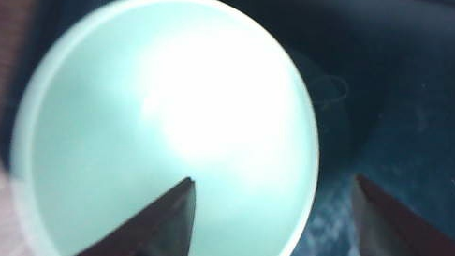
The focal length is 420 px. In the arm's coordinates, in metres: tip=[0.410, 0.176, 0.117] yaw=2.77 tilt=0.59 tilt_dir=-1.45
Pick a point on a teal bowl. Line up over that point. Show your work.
Teal bowl: at (166, 147)
Going straight down, the gripper lands at: (303, 181)
Gap right in the picture: about -0.076 m
Gap up in the picture: about 0.012 m
Picture right, in the arm's axes = (cos(yaw), sin(yaw)) = (cos(2.77), sin(2.77)) = (-0.932, 0.363)
Picture up, in the arm's axes = (-sin(yaw), cos(yaw)) = (-0.363, -0.932)
Move = gap right * picture right + gap up * picture up = -0.076 * (-0.932, 0.363) + 0.012 * (-0.363, -0.932) = (0.066, -0.039) m
New position = tip + move = (0.410, 0.176) + (0.066, -0.039) = (0.476, 0.137) m
Length of the move = sqrt(0.066^2 + (-0.039)^2) = 0.077 m
Lined up to begin with (within 0.02 m)? 0.077 >= 0.02, so no
